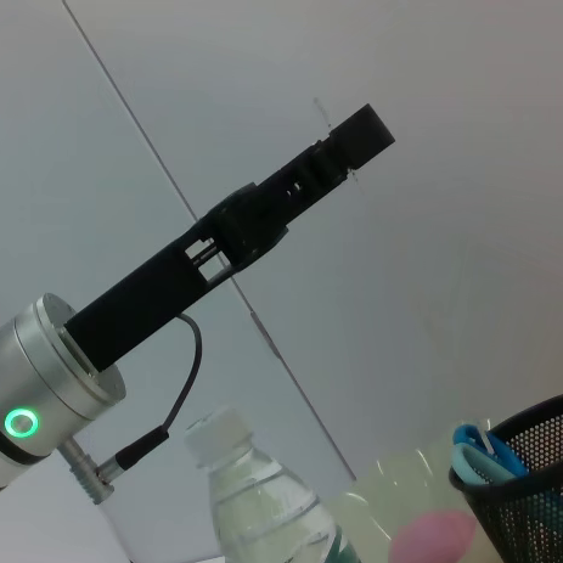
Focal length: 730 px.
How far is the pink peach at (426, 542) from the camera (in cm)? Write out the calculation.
Actual span: about 4.8 cm
Edges: (390, 542), (471, 542)
Span in the image = 471 - 390 = 81 px
Distance = focal length * actual span / span in the image = 730 * 4.8 / 81 = 43.3 cm
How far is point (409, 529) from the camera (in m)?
0.437
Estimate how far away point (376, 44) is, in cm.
50.9
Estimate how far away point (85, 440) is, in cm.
91.5
